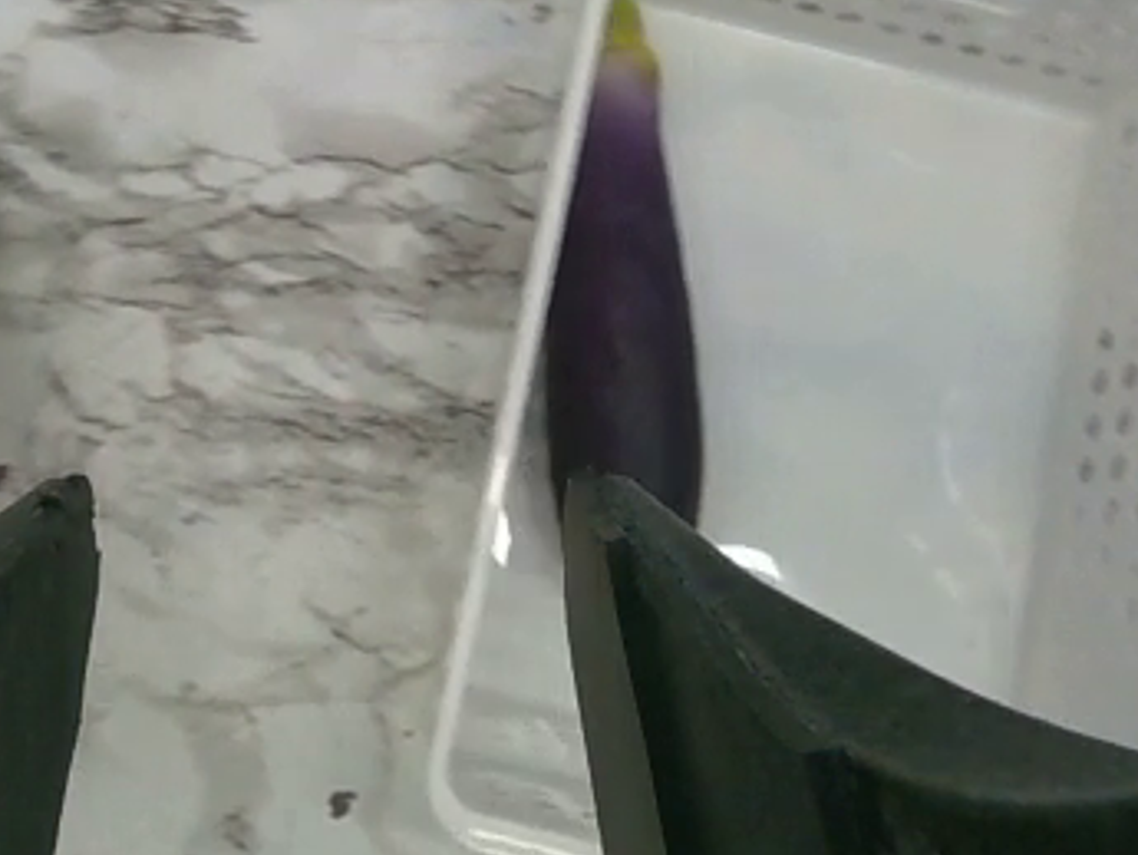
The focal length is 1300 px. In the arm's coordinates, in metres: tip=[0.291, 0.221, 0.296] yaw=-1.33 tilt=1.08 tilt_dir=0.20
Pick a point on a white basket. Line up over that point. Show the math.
White basket: pixel (964, 133)
Where the gripper would land: (319, 579)
Offset right in the picture ≈ 0.231 m
Offset up in the picture ≈ 0.153 m
Picture right, in the arm's axes = (cos(yaw), sin(yaw)) = (cos(-1.33), sin(-1.33)) = (0.238, -0.971)
Picture up, in the arm's axes = (-sin(yaw), cos(yaw)) = (0.971, 0.238)
Move = offset right * picture right + offset up * picture up = 0.231 * (0.238, -0.971) + 0.153 * (0.971, 0.238) = (0.204, -0.188) m
New position = tip + move = (0.291, 0.221) + (0.204, -0.188) = (0.495, 0.033) m
Distance to move = sqrt(0.204^2 + (-0.188)^2) = 0.277 m
Lined up to begin with (within 0.02 m)? 0.277 >= 0.02, so no
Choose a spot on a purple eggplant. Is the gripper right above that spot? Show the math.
Purple eggplant: pixel (621, 364)
Where the gripper would land: (319, 579)
Offset right in the picture ≈ 0.091 m
Offset up in the picture ≈ 0.061 m
Picture right, in the arm's axes = (cos(yaw), sin(yaw)) = (cos(-1.33), sin(-1.33)) = (0.238, -0.971)
Picture up, in the arm's axes = (-sin(yaw), cos(yaw)) = (0.971, 0.238)
Move = offset right * picture right + offset up * picture up = 0.091 * (0.238, -0.971) + 0.061 * (0.971, 0.238) = (0.081, -0.074) m
New position = tip + move = (0.291, 0.221) + (0.081, -0.074) = (0.372, 0.147) m
Distance to move = sqrt(0.081^2 + (-0.074)^2) = 0.110 m
Lined up (within 0.02 m)? 0.110 >= 0.02, so no
